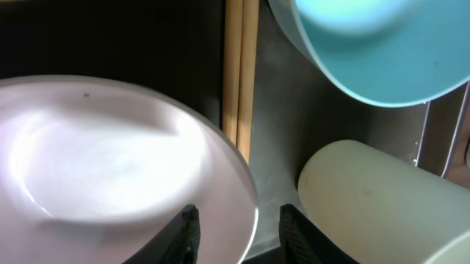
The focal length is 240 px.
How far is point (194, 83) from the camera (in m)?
0.115
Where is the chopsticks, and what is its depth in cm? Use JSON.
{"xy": [240, 73], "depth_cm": 11.8}
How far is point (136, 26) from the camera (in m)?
0.098
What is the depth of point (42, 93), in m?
0.094
